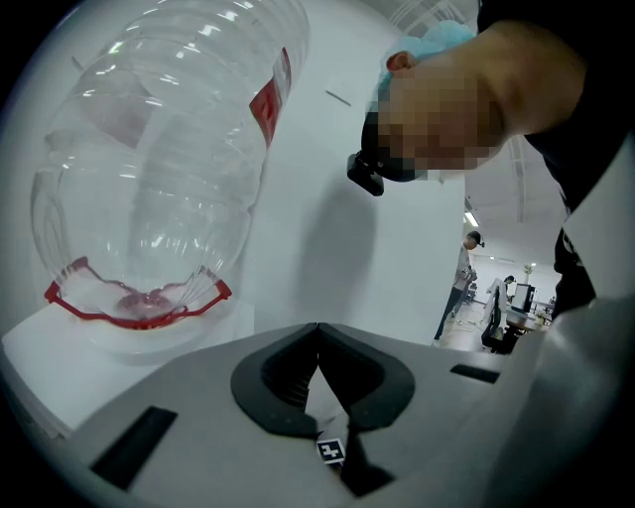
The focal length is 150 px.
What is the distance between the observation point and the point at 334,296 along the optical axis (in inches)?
14.25

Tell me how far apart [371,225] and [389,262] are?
13.2 cm

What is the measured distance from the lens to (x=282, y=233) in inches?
11.75

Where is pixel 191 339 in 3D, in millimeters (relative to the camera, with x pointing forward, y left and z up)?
(115, 129, -91)

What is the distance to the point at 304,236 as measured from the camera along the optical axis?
0.318m

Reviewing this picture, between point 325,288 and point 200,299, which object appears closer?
point 200,299

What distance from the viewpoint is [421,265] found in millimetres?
496

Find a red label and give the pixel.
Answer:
(266, 106)

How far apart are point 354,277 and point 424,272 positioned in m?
0.347

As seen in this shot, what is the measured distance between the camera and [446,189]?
1.768 ft

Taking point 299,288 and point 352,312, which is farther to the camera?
point 352,312

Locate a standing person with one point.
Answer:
(461, 275)

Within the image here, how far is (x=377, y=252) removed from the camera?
1.318 feet

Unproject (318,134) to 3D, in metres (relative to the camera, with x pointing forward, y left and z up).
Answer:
(0.302, -0.006, 0.281)

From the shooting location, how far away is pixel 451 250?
1.967 feet

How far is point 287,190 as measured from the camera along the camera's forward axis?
0.958ft

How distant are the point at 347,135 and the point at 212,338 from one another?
491 millimetres

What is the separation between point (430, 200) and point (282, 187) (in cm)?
55.6
